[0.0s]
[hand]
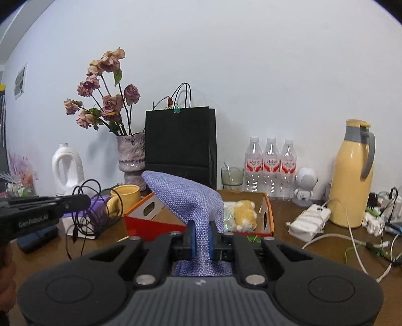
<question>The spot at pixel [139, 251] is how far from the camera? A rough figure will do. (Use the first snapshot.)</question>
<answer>3 inches</answer>
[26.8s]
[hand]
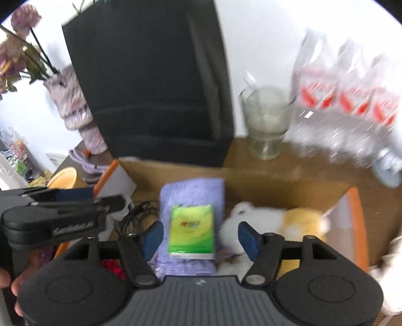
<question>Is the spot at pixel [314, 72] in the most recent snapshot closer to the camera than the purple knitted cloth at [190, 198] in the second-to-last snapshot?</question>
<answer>no</answer>
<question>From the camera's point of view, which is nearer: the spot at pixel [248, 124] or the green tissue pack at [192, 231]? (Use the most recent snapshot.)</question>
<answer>the green tissue pack at [192, 231]</answer>
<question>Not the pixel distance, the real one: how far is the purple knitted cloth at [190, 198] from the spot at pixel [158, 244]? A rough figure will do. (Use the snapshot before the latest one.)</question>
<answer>3 inches</answer>
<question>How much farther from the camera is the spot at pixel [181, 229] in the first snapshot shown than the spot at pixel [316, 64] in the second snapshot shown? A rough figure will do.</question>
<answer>7 inches</answer>
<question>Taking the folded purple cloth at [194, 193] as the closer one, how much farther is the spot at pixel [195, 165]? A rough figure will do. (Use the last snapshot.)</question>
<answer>3 inches</answer>
